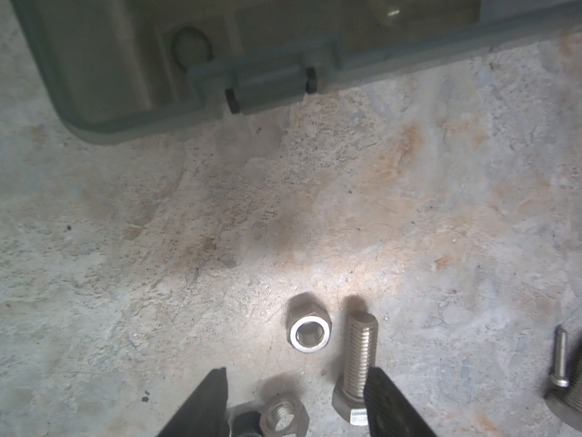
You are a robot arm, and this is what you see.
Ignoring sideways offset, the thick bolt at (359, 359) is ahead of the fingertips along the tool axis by 3.6 centimeters.
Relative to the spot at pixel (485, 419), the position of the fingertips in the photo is higher.
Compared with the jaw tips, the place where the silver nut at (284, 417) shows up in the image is lower.
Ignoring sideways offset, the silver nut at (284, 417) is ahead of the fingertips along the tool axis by 3.2 centimeters.
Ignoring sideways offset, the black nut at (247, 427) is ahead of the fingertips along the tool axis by 2.6 centimeters.
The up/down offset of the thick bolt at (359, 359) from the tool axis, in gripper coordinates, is 3.4 centimeters down.
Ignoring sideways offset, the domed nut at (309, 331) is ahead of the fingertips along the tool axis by 4.3 centimeters.
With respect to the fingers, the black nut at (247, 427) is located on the left.
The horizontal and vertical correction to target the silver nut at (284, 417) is 0.6 centimeters left and 7.5 centimeters down.
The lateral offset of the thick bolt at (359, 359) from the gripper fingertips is 3.4 centimeters right.
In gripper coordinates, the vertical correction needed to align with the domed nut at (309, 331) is 2.3 centimeters down.
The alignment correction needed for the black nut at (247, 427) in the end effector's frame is 2.7 centimeters left and 7.3 centimeters down.
